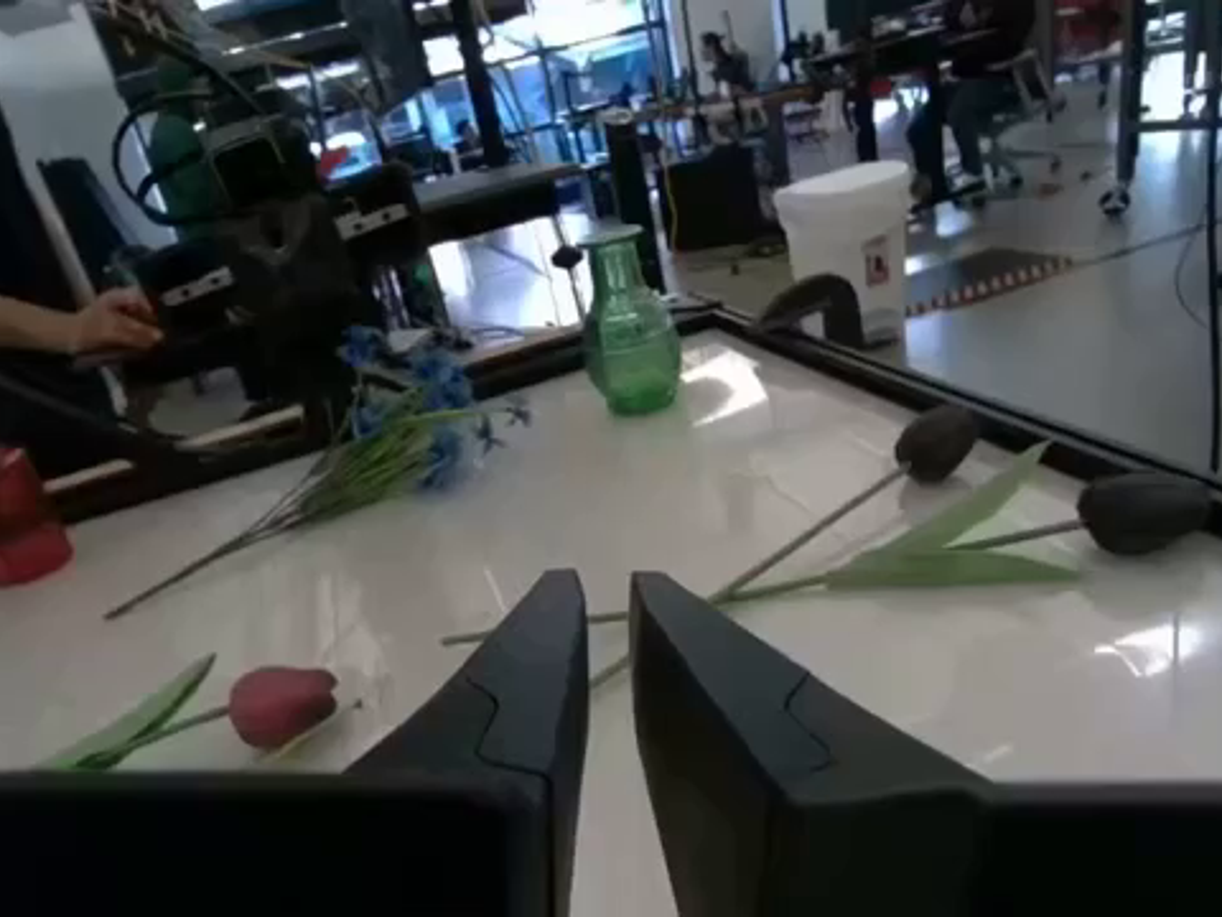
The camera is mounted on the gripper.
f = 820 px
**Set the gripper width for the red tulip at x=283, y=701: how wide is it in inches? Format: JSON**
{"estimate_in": 1.7}

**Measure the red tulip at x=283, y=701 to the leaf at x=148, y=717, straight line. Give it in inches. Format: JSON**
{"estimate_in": 3.7}

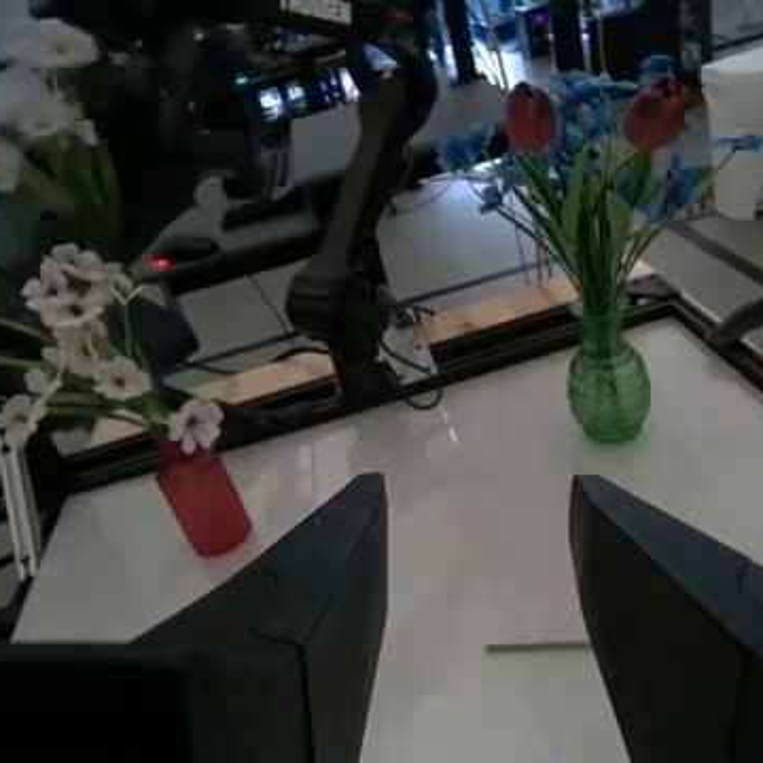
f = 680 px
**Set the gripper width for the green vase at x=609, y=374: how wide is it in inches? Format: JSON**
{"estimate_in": 2.7}

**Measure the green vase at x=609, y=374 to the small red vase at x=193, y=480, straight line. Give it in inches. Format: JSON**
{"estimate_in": 14.8}

